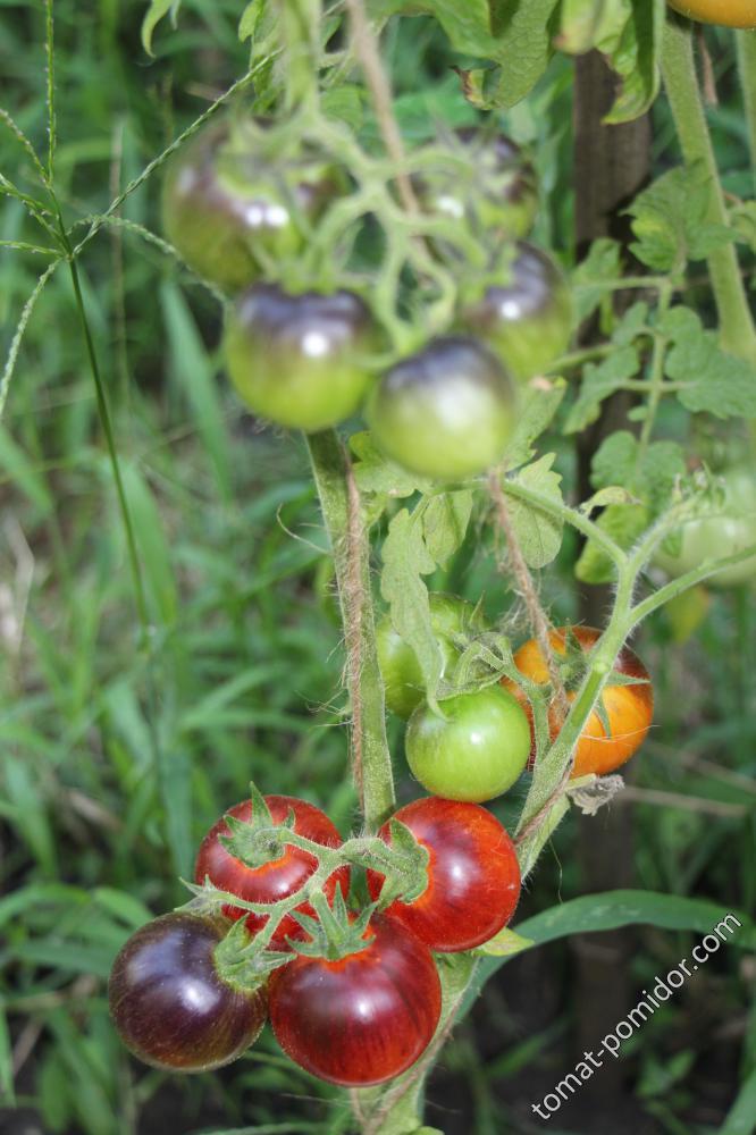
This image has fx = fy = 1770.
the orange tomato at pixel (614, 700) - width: 39 millimeters
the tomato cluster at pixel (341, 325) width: 79 millimeters
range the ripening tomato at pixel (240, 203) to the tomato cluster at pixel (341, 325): 35 millimeters
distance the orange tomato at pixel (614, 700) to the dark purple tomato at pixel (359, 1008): 112 millimeters
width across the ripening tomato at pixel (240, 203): 35 millimeters
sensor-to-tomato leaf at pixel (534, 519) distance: 476 millimeters
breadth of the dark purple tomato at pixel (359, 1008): 41 millimeters
